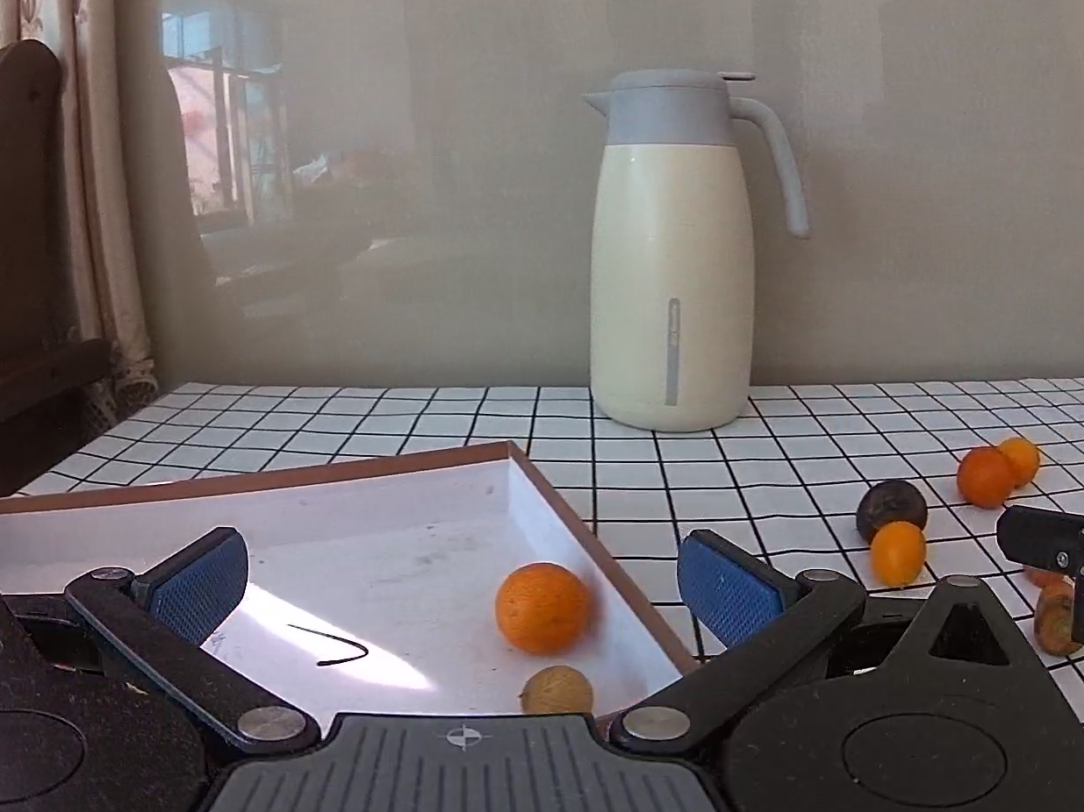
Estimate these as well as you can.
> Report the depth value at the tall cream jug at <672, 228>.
Close to 18 inches.
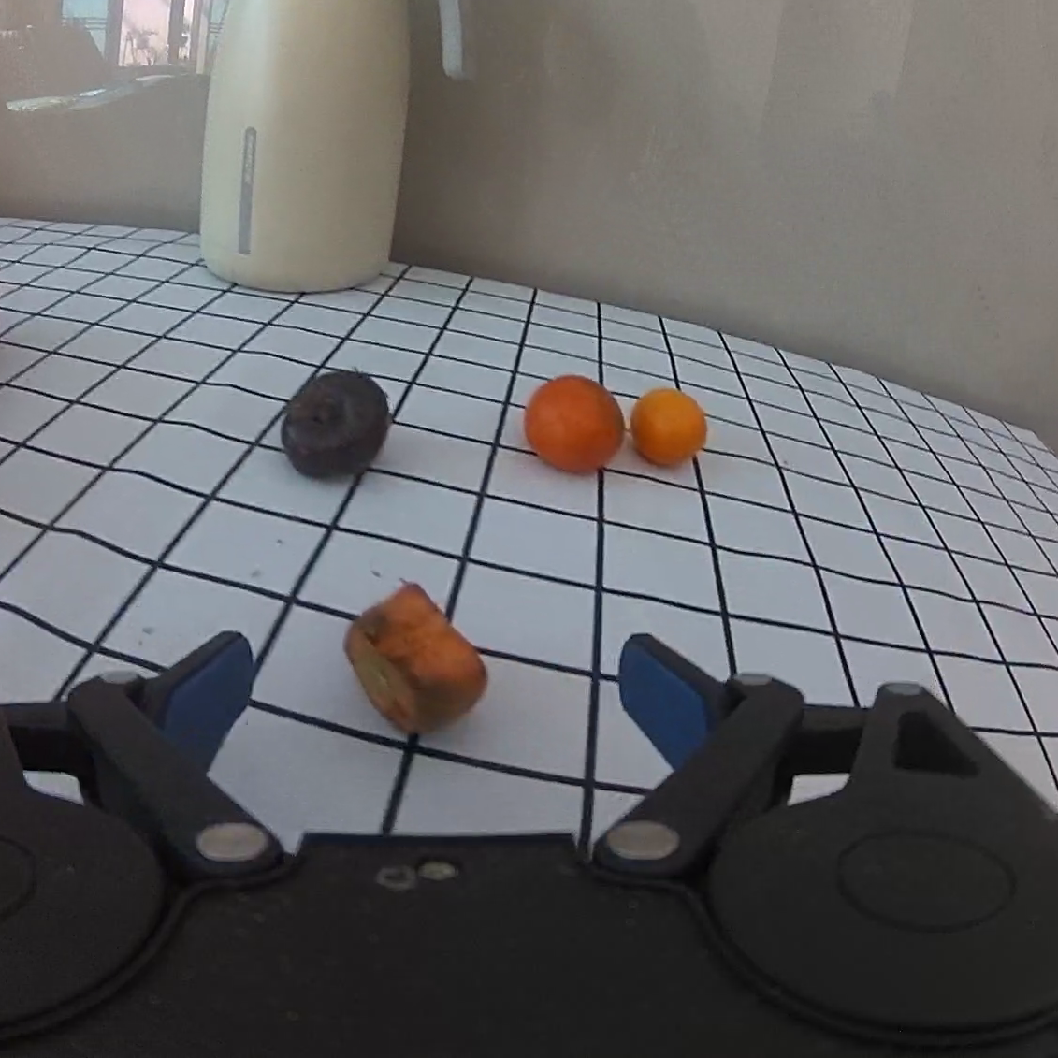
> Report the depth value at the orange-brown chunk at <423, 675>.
Close to 6 inches.
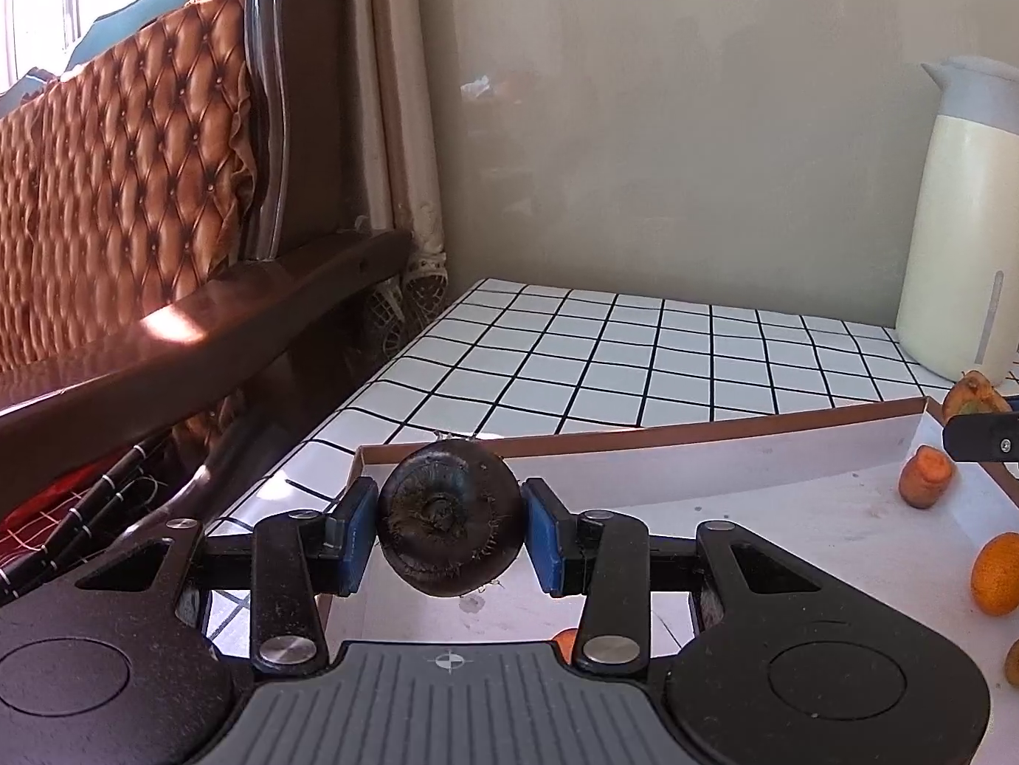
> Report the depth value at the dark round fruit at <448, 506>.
Close to 5 inches.
